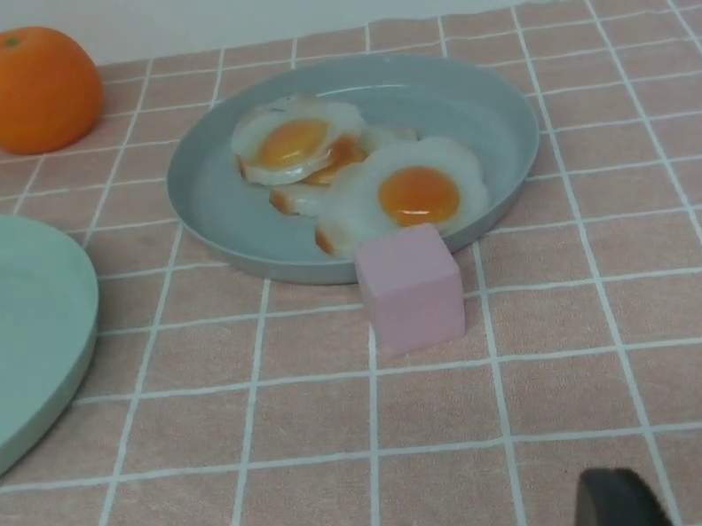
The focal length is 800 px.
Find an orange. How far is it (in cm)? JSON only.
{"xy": [31, 90], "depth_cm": 44.4}
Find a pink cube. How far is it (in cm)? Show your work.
Location: (413, 289)
Opposite edges: (397, 229), (426, 346)
Apparent size = √((426 - 397)² + (346 - 229)²) = 121 px
True size ≈ 4.7 cm
Distance from the camera = focal length × true size / apparent size = 800 × 4.7 / 121 = 31.1 cm
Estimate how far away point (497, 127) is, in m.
0.423
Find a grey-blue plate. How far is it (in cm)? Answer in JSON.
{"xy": [461, 98], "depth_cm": 44.6}
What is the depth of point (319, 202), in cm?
39.1
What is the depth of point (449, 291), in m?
0.301
